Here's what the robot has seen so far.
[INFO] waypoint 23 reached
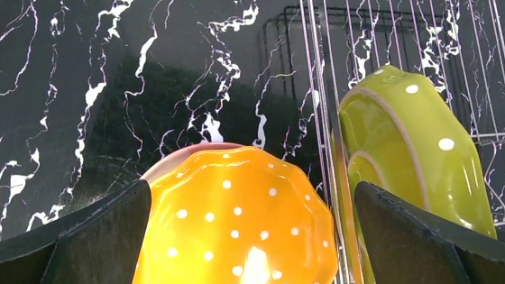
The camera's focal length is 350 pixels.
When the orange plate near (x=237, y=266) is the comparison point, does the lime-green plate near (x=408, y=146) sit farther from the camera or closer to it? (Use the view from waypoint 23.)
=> closer
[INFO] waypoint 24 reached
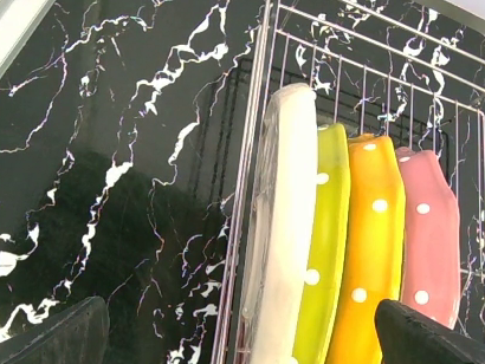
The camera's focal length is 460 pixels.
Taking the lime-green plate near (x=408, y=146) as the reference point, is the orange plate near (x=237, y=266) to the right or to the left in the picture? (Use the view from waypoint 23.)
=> left
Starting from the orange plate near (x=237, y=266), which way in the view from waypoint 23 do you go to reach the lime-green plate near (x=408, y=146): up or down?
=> up
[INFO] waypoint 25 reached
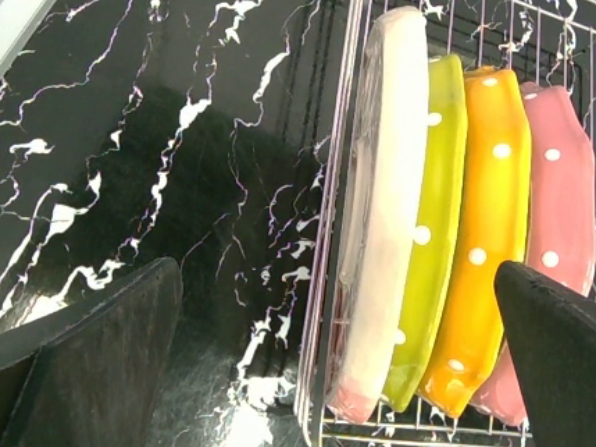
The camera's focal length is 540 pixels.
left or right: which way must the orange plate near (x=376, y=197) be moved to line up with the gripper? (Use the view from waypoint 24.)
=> left
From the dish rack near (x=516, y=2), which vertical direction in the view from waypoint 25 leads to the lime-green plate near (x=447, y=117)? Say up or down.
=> down
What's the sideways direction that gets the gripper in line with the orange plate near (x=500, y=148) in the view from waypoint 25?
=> right
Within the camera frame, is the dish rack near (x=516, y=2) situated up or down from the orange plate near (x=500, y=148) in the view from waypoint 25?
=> up
